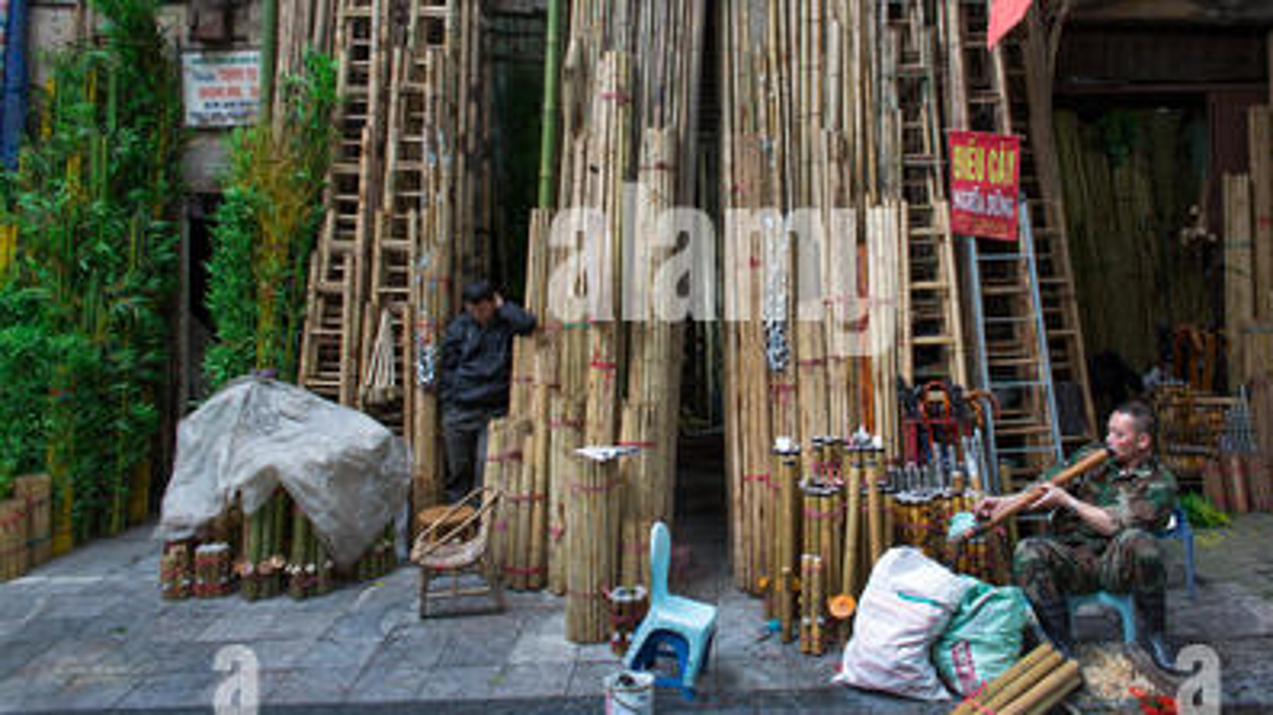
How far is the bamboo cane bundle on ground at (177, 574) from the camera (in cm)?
528.5
